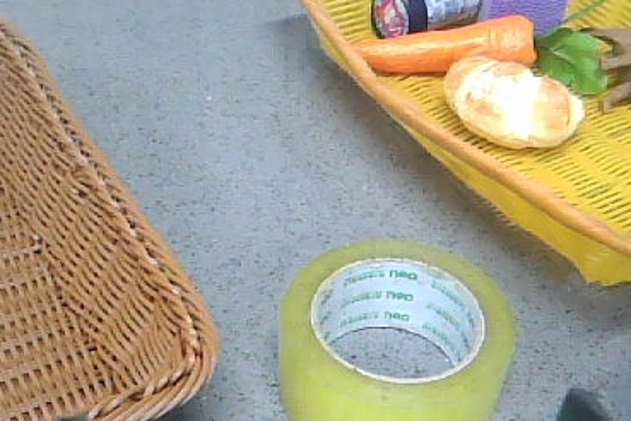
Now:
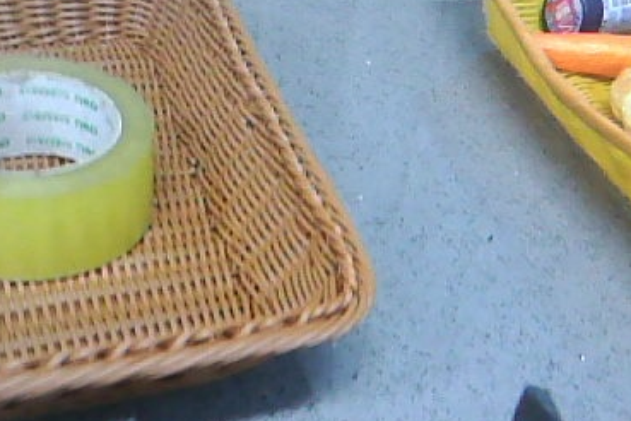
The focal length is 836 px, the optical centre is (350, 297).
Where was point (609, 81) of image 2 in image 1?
[443, 77]
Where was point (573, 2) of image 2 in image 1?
[397, 5]
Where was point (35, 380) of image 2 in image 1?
out of view
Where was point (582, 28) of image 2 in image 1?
[411, 28]
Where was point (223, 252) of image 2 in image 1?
[77, 327]
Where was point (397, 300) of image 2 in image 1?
[261, 339]
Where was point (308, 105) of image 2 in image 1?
[152, 154]
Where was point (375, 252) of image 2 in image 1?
[234, 294]
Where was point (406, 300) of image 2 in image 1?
[270, 337]
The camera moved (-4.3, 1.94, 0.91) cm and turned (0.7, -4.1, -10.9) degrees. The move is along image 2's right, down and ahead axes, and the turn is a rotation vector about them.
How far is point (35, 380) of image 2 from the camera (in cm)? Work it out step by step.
Same point in image 1: out of view, so can't triangulate
Estimated depth ~ 27.9 cm
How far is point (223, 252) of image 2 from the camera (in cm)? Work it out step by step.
Same point in image 1: (77, 327)
Lens distortion: small
Corrected for the turn = (77, 327) rotated by (-0.7, 4.1, 10.9) degrees = (140, 291)
Parallax in x = 140 - 223 = -83 px
Pixels from centre = 140 - 350 = -210 px
Depth = (focal length * move right - pixels from centre * move ahead) / parallax = (836 * (-4.3) - (-210) * 0.91) / (-83) = (-3594.8 - (-191.1)) / (-83) = -3403.7 / (-83) = 41.0 cm
